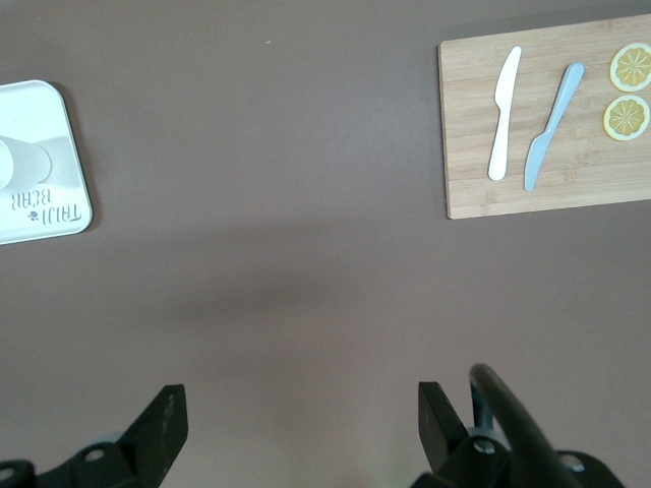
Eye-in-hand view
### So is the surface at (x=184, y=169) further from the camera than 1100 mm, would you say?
no

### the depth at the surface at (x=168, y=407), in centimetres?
roughly 13.2 cm

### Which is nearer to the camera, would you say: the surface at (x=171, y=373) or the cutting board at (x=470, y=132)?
the cutting board at (x=470, y=132)

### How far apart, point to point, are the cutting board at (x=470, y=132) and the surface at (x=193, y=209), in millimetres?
roughly 409 mm

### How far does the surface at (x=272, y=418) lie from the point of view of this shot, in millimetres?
roughly 642 mm

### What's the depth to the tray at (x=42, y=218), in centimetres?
roughly 59.1 cm

